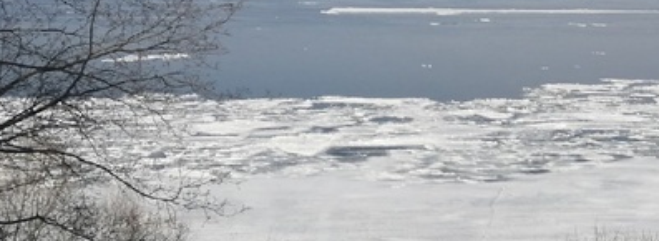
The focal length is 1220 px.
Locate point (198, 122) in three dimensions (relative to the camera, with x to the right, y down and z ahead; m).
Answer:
(-2.02, 0.02, 19.09)

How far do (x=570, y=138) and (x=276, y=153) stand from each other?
4.61m

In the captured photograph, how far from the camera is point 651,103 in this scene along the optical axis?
21.1 metres

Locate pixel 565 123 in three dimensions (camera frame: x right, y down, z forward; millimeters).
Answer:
(3777, 55, 19325)

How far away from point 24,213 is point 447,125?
9.62 m

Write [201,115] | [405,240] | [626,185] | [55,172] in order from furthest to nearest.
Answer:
[201,115], [626,185], [405,240], [55,172]

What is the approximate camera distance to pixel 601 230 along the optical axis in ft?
43.2

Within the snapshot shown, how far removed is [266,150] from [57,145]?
10754 millimetres

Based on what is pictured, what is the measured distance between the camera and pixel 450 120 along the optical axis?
19.3 m

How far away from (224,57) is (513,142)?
7448 millimetres

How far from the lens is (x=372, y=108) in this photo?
20.0 m

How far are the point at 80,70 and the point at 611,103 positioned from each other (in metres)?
16.3

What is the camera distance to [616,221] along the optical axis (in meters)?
13.6

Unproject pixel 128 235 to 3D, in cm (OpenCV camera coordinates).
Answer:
(-167, 96, 1036)

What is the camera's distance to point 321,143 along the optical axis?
57.1 feet

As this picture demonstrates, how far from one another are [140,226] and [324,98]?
10088 millimetres

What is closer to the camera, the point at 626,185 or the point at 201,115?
the point at 626,185

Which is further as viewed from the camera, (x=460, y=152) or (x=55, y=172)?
(x=460, y=152)

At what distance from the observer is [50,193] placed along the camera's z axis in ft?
33.6

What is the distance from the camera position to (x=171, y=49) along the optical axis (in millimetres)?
6552

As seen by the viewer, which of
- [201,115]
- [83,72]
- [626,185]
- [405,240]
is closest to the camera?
[83,72]

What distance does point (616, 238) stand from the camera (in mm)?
12694
